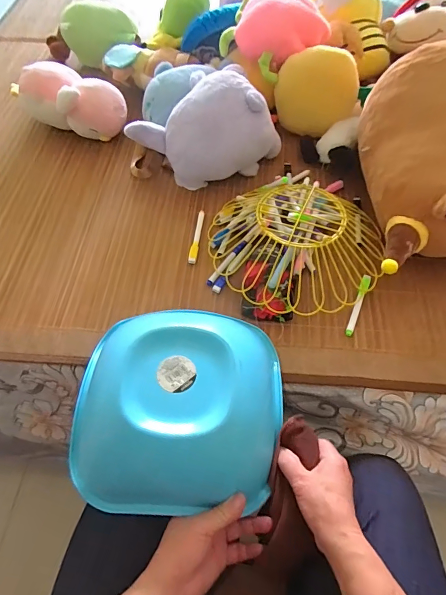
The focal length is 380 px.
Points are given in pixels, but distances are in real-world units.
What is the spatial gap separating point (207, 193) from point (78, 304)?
31.0cm

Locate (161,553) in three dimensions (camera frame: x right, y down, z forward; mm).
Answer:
(-63, 263, 386)

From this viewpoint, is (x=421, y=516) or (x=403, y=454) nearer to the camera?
(x=421, y=516)

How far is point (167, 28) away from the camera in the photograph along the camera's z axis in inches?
34.64

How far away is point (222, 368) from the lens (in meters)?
0.433

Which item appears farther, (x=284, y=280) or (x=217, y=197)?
(x=217, y=197)

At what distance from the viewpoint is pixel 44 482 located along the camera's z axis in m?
0.911

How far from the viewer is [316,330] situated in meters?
0.562

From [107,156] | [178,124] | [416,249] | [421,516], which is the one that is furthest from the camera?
[107,156]

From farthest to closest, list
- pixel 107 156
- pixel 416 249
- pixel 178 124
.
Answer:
1. pixel 107 156
2. pixel 178 124
3. pixel 416 249

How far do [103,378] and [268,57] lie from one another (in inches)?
25.57

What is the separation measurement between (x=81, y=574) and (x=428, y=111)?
2.421ft

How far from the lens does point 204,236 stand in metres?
0.646

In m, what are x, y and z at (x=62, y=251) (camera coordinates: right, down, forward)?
(-0.275, -0.078, 0.642)

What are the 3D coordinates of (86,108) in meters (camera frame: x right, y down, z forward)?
(-0.262, -0.361, 0.720)

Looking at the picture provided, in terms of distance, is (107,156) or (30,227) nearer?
(30,227)

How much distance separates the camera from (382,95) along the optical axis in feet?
1.969

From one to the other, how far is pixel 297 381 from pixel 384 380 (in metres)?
0.120

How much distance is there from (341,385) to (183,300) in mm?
265

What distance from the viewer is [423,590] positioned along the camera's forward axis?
0.382 metres

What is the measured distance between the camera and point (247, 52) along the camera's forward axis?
745 mm

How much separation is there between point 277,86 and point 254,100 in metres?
0.145

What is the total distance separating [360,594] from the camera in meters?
0.331
